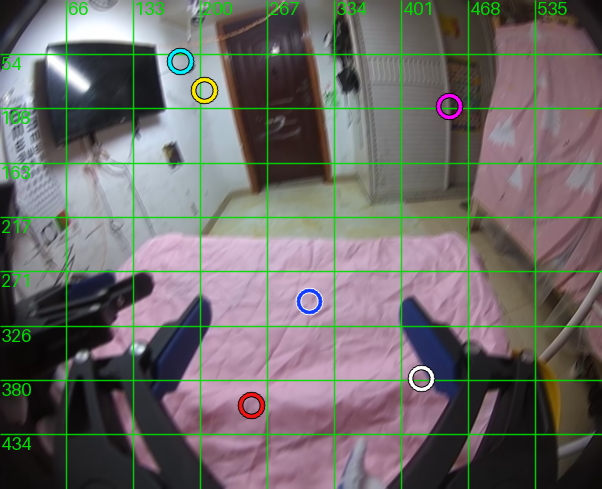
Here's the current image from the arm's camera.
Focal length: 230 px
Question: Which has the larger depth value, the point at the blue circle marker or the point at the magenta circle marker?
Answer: the point at the magenta circle marker

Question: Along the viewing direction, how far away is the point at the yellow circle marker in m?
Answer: 1.88 m

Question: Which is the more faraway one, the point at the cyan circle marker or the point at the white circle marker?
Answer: the point at the cyan circle marker

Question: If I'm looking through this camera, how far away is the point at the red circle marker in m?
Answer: 0.14 m

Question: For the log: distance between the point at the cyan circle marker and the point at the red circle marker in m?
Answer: 2.37 m

